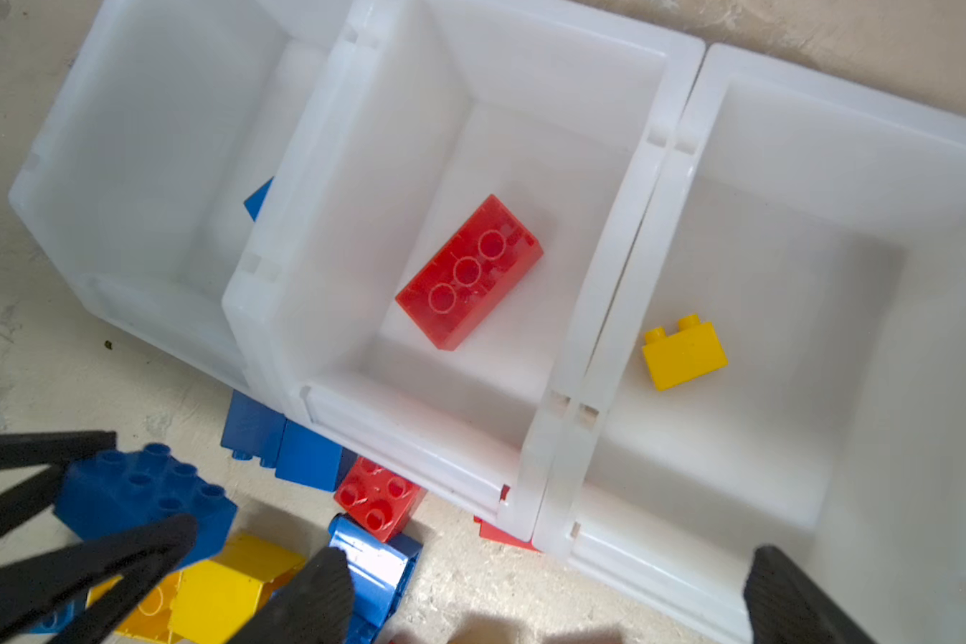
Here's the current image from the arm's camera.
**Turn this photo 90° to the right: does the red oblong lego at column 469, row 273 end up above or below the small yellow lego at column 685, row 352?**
above

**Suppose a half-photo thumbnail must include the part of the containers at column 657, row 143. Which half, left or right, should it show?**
right

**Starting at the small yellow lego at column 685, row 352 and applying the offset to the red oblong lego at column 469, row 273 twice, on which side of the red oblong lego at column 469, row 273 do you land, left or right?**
left

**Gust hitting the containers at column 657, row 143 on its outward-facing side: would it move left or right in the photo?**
left

